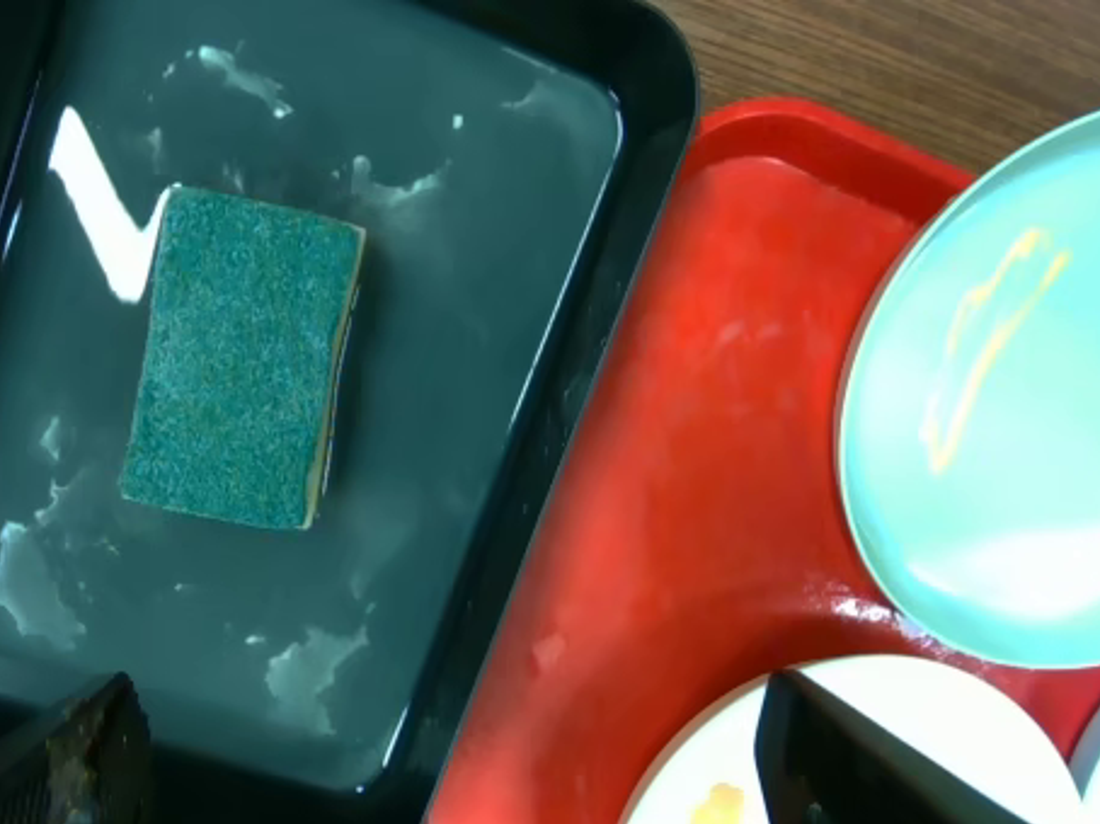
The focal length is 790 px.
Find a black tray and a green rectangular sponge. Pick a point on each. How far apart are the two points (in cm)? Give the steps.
Black tray: at (478, 122), depth ≈ 24.2 cm
Green rectangular sponge: at (255, 265), depth ≈ 21.5 cm
Difference in the image plane ≈ 8.0 cm
Depth difference = 24.2 - 21.5 = 2.7 cm
Distance = √(difference in the image plane² + depth difference²) = √(8.0² + 2.7²) = 8.4 cm
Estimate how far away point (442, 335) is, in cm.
25.1
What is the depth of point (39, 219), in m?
0.234
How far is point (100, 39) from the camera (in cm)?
22.8
